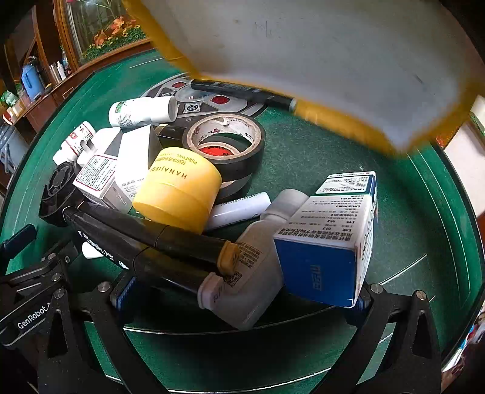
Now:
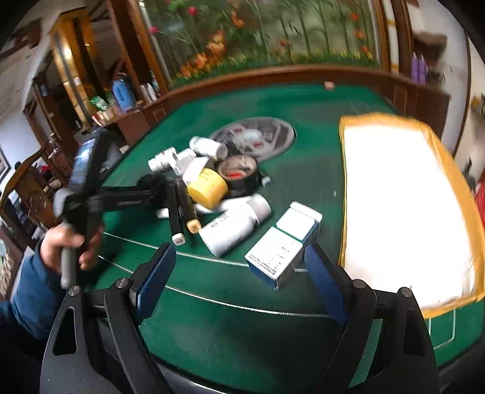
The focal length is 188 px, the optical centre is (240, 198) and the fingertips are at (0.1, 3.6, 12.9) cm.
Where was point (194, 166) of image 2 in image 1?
[133, 149]
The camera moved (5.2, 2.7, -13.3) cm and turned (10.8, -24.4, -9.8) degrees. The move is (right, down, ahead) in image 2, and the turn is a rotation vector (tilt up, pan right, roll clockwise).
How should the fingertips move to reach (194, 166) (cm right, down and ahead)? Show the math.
Match in image 1: (133, 149)
Lens distortion: too large to triangulate
Estimated depth ≈ 26.8 cm
Right of the camera = (x - centre x) · depth / focal length = (194 - 240) · 26.8 / 188 = -6.6 cm
Down from the camera = (y - centre y) · depth / focal length = (166 - 198) · 26.8 / 188 = -4.6 cm
Offset = (right, down, depth) - fingertips = (-6.6, -4.6, 26.8) - (0.1, 3.6, 12.9) = (-6.7, -8.2, 13.9) cm
Between the fingers? no
